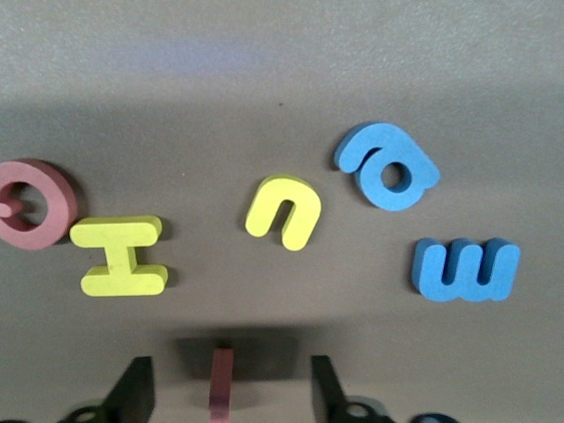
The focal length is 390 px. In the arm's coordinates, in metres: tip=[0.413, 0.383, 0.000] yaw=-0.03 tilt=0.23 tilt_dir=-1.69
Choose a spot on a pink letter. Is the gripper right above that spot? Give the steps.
Pink letter: pixel (219, 391)
Going straight down, the gripper lands at: (232, 370)
Offset right in the picture ≈ -0.003 m
Offset up in the picture ≈ 0.000 m
Picture right, in the arm's axes = (cos(yaw), sin(yaw)) = (cos(-0.03), sin(-0.03)) = (1.000, -0.030)
Picture up, in the arm's axes = (-sin(yaw), cos(yaw)) = (0.030, 1.000)
Move = offset right × picture right + offset up × picture up = -0.003 × (1.000, -0.030) + 0.000 × (0.030, 1.000) = (-0.003, 0.000) m
New position = tip + move = (0.413, 0.383) + (-0.003, 0.000) = (0.410, 0.383) m
Distance to move = √((-0.003)² + 0.000²) = 0.003 m
Lined up (within 0.02 m)? 0.003 < 0.02, so yes
